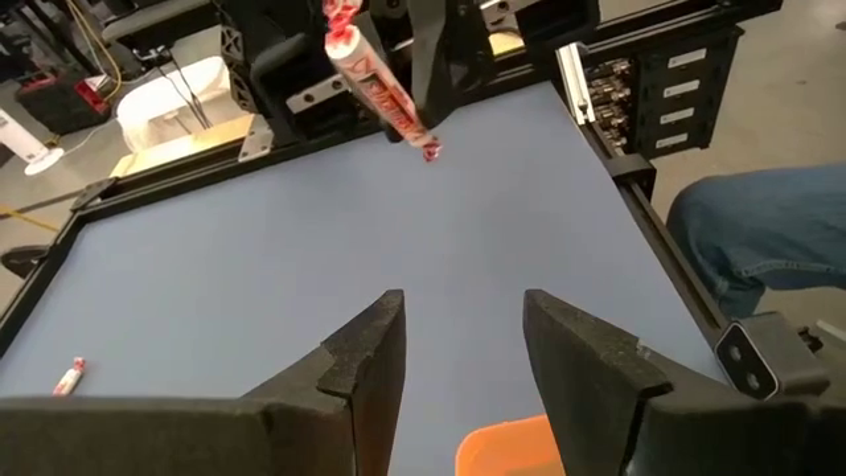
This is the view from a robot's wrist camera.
**For a straight-on approach to the orange bin seen at (x=509, y=448), what lateral and vertical repositioning does the gripper need first?
A. left 4 centimeters, then up 14 centimeters
B. left 4 centimeters, then down 14 centimeters
C. right 4 centimeters, then down 14 centimeters
D. right 4 centimeters, then up 14 centimeters**
C

**Forward distance along the gripper's axis, fingertips to the orange bin seen at (x=509, y=448)?
A. 9 centimeters
B. 19 centimeters
C. 2 centimeters
D. 5 centimeters**
A

